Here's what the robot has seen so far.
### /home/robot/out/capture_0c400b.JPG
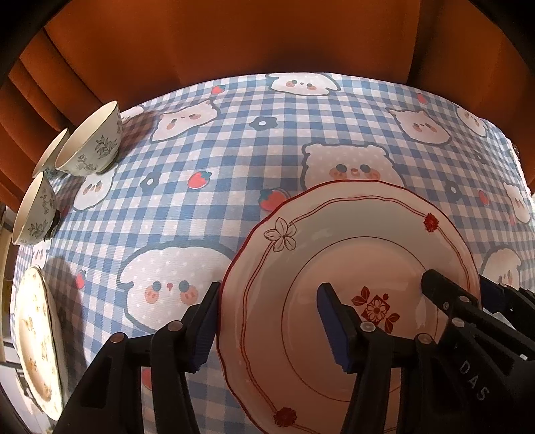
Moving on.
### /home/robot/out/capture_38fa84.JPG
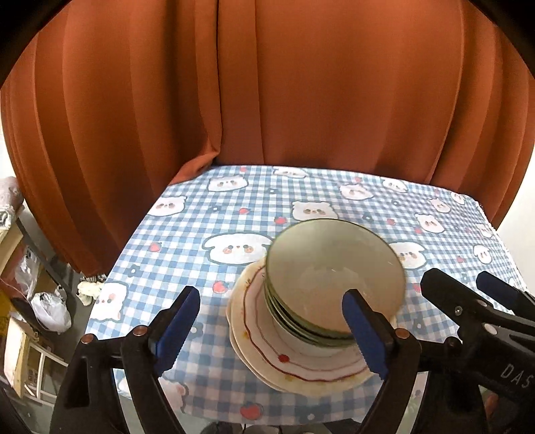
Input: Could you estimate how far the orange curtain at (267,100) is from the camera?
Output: About 438 mm
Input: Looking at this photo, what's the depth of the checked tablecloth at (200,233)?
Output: About 370 mm
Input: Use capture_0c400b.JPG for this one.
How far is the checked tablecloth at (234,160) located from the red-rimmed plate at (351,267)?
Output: About 143 mm
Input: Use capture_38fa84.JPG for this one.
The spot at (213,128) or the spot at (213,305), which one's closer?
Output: The spot at (213,305)
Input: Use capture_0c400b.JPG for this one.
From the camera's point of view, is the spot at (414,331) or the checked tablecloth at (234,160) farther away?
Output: The checked tablecloth at (234,160)
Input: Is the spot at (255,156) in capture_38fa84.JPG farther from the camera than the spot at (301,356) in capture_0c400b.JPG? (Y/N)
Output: Y
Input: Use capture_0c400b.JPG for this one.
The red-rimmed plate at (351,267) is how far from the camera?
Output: About 130 mm
